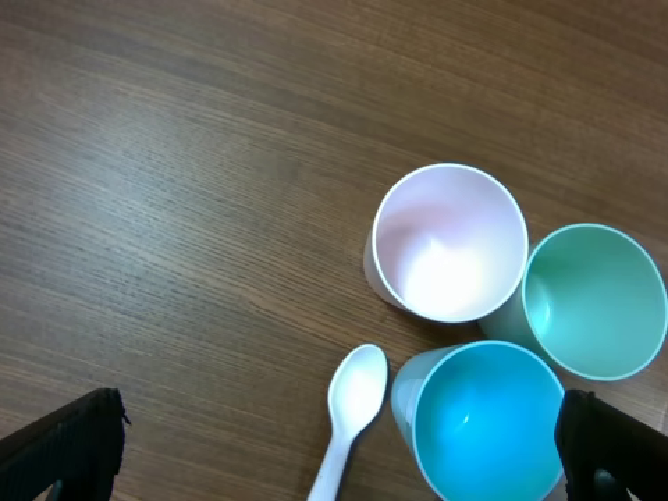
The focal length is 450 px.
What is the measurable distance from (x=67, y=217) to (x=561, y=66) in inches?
13.96

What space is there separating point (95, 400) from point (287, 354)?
0.193 m

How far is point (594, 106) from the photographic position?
1.071ft

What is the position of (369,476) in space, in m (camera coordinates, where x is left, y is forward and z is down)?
(-0.021, 0.268, 0.135)

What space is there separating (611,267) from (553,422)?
89 mm

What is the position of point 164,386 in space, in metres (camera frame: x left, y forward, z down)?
(0.099, 0.266, 0.080)

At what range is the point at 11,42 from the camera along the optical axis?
29.1 cm

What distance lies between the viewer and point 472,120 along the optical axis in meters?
0.314

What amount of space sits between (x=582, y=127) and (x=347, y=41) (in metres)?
0.180

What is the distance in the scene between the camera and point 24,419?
0.838 ft

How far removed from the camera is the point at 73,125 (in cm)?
28.6

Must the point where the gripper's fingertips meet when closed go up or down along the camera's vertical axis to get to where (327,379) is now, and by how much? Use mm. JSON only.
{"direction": "down", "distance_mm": 45}

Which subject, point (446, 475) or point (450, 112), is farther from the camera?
point (450, 112)

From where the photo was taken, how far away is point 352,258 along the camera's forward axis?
0.290 metres

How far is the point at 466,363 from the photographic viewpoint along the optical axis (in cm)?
23.6

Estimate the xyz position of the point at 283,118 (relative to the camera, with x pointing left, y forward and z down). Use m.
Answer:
(0.034, 0.301, -0.087)

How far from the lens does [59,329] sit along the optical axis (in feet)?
0.870

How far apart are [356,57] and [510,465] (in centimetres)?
26.7

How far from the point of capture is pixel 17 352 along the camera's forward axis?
0.261m

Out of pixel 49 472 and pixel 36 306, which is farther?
pixel 36 306

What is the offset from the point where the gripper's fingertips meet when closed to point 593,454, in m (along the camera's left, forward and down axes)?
(-0.046, -0.015, 0.003)

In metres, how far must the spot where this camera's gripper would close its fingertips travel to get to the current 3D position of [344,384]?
0.180

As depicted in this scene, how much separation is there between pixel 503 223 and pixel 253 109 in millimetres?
176

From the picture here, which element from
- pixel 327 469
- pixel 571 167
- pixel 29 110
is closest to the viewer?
pixel 327 469

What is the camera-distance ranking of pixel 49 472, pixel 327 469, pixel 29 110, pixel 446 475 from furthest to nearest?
pixel 29 110 → pixel 327 469 → pixel 446 475 → pixel 49 472

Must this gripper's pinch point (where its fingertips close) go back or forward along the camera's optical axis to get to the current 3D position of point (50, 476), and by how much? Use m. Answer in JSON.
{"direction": "back", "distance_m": 0.022}
